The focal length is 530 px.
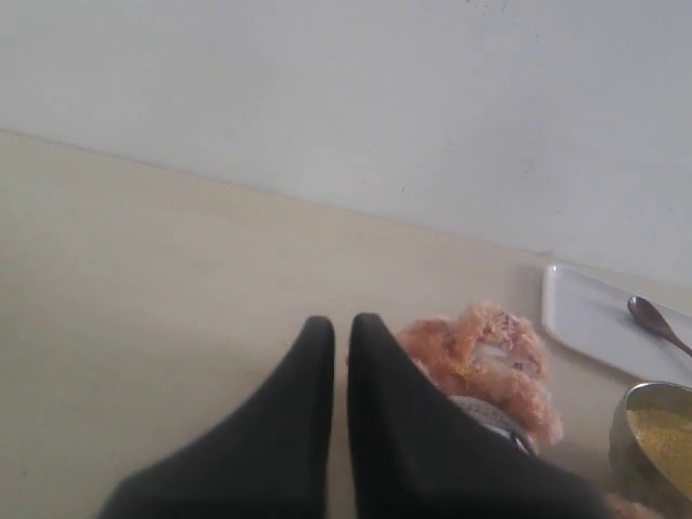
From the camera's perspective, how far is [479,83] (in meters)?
0.633

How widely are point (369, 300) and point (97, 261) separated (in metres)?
0.255

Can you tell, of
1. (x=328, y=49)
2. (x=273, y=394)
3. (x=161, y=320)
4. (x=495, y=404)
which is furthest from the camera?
(x=328, y=49)

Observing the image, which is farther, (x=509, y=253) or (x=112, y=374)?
(x=509, y=253)

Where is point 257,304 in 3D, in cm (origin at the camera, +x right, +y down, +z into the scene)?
(-7.8, 6.2, 48.0)

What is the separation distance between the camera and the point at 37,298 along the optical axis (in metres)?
0.413

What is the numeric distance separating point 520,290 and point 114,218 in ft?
1.530

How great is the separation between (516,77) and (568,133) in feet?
0.338

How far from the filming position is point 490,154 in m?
0.679

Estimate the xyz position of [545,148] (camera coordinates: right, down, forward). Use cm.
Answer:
(25.4, -11.0, 67.6)

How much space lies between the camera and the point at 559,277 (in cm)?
70.1

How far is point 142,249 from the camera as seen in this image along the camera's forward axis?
509 mm

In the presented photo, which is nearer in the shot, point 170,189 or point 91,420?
point 91,420

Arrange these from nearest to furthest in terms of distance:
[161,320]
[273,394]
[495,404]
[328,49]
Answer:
[273,394] → [495,404] → [161,320] → [328,49]

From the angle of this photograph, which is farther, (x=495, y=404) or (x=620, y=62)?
(x=620, y=62)

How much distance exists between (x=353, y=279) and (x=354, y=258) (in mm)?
44

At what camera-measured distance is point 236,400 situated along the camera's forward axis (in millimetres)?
376

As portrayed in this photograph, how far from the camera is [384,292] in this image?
55.7cm

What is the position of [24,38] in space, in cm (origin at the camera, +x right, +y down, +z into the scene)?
(-35.9, -22.2, 60.4)

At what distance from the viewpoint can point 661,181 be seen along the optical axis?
700mm

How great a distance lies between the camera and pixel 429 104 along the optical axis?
2.118 ft

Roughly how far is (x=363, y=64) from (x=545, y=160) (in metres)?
0.264

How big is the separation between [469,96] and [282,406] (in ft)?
2.013
